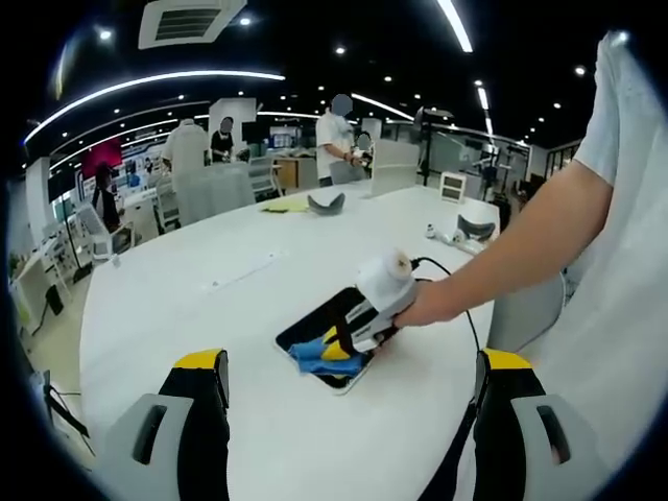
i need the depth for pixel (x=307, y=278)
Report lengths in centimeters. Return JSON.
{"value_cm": 55.5}
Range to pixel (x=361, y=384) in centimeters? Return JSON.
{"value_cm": 30.4}
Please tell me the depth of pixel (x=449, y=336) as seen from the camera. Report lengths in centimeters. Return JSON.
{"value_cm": 39.0}
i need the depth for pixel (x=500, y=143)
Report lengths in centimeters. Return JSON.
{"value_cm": 459.8}
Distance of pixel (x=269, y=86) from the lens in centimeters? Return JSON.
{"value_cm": 403.4}
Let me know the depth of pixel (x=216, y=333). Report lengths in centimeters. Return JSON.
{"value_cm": 36.3}
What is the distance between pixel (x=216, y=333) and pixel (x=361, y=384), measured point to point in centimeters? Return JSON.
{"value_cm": 29.1}
